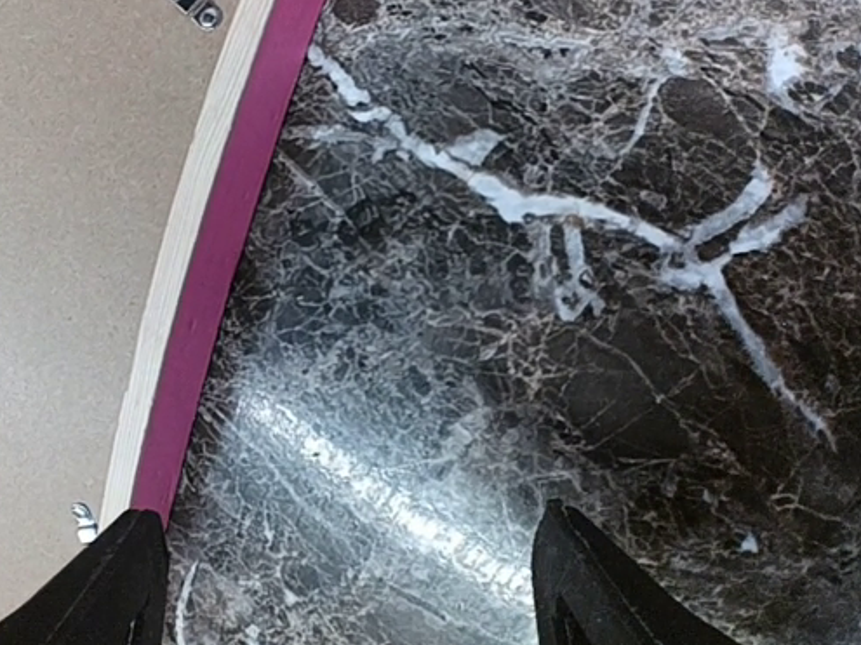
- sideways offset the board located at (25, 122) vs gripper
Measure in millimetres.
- Roughly 116 mm to the left.
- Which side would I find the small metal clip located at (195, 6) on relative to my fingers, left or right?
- From what I can see, left.
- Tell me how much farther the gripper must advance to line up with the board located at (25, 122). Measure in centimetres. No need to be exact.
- The board located at (25, 122): 13 cm.
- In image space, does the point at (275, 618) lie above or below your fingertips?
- In the picture, the point at (275, 618) is below the fingertips.
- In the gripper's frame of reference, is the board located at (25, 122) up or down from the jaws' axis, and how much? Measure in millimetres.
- For the arm to point straight at the board located at (25, 122), its up/down shift in the gripper's frame is 44 mm up.
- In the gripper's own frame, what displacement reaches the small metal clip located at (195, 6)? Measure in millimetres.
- You'd move 47 mm to the left, 79 mm up and 120 mm forward.
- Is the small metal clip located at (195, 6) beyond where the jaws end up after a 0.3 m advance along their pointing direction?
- nope
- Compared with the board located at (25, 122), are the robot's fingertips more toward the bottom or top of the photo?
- The robot's fingertips are closer to the bottom edge than the board located at (25, 122).
